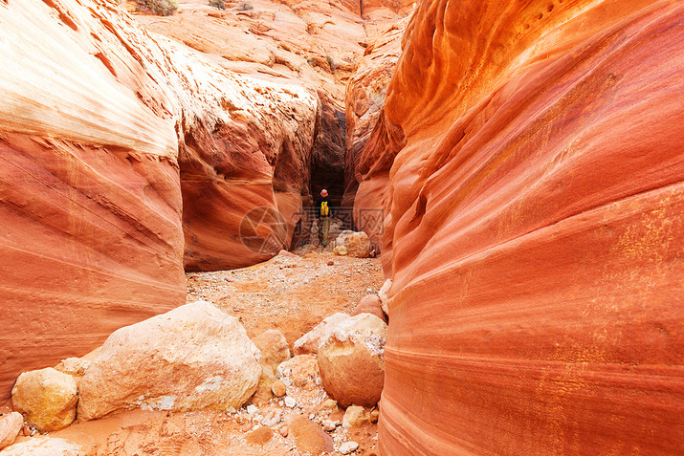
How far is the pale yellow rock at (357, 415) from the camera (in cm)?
221.3
